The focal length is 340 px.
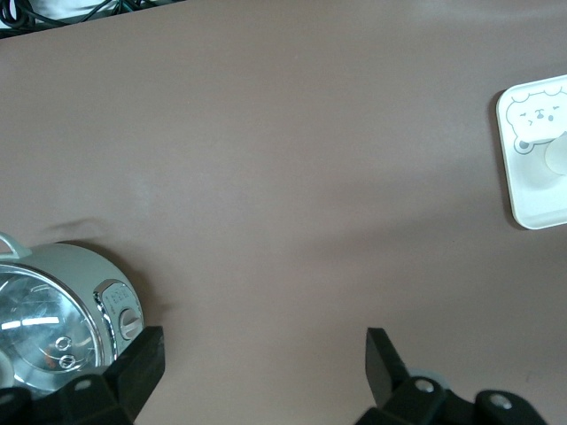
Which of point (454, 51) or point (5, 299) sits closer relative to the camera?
point (5, 299)

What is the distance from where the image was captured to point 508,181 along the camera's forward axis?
526 millimetres

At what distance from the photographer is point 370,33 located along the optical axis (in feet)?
1.680

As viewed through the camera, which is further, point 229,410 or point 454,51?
point 229,410

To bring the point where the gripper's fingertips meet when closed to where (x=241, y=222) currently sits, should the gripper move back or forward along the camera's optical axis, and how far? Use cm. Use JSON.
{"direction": "forward", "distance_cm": 36.6}

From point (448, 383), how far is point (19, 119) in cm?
78.8

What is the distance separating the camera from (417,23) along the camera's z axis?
0.512 m

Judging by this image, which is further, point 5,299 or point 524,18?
point 524,18

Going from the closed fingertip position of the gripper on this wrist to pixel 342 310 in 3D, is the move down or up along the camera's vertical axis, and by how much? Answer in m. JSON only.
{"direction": "down", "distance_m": 0.086}

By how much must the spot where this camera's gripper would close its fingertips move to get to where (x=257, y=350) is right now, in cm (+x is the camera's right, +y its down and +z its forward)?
(-3.6, 15.1, 38.1)

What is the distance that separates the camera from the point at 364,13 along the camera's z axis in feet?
1.674

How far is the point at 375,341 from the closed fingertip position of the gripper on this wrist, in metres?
0.055

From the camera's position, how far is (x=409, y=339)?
0.546 m

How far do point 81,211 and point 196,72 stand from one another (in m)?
0.276

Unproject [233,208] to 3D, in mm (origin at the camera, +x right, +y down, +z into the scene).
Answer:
(-81, -12, 529)

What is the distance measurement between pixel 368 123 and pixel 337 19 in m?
0.162

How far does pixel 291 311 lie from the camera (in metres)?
0.541

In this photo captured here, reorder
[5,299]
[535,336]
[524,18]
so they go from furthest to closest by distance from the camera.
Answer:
[535,336], [524,18], [5,299]

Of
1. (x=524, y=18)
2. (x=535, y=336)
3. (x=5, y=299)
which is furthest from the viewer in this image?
(x=535, y=336)

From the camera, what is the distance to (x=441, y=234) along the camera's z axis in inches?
21.03

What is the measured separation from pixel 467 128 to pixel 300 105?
0.258 metres

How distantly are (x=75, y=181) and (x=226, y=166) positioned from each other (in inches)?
9.18

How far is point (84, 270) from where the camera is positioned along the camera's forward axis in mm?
446

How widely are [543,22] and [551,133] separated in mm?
165

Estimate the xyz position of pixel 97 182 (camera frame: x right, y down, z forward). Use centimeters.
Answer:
(-29.1, -5.1, 52.4)

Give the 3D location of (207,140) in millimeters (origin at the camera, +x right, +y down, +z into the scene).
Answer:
(-119, -115, 521)

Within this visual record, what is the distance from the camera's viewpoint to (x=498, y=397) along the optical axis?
0.331 feet
